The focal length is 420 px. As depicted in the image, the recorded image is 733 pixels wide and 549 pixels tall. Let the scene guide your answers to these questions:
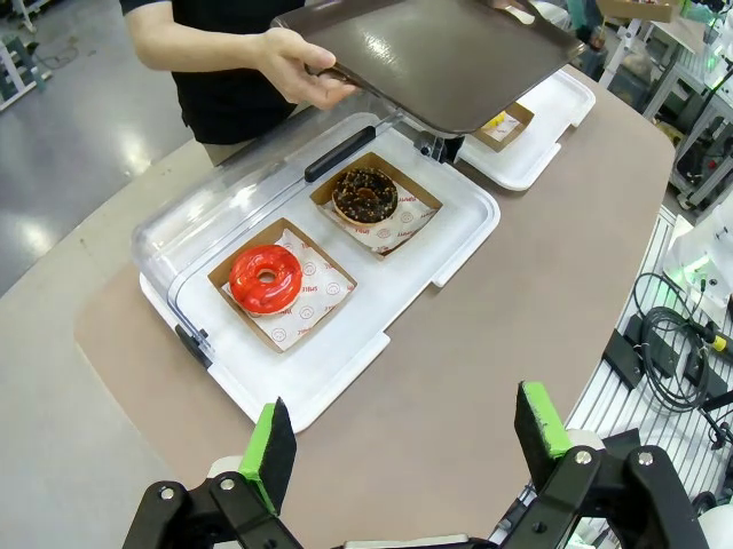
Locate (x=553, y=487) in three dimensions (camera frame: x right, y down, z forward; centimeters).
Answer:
(4.3, 4.7, 8.0)

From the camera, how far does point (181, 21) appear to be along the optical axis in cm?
51.4

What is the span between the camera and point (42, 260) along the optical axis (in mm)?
1449

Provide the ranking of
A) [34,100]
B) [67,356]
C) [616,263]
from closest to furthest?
[616,263]
[67,356]
[34,100]

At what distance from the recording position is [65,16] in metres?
2.382

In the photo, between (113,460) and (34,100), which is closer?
(113,460)

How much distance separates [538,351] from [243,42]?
0.543m

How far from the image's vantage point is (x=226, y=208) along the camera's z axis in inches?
14.35

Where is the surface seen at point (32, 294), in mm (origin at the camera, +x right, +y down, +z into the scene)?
(-1430, 60, 1371)

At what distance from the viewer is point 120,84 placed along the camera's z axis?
198.2cm

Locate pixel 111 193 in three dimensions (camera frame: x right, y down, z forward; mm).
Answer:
(-1171, -400, 1637)

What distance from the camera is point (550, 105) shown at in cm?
76.4

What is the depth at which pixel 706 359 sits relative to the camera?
679mm

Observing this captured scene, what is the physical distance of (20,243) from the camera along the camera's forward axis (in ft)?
4.842

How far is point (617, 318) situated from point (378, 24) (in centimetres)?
55.1

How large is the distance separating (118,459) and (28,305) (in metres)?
0.800

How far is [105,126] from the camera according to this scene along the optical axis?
1.826 metres

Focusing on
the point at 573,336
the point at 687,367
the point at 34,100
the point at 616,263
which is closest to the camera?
the point at 573,336

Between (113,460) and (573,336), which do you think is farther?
(113,460)

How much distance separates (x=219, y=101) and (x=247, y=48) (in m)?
0.283

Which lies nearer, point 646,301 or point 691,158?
point 646,301

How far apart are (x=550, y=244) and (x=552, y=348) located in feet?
0.568

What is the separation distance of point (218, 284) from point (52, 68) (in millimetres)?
2998
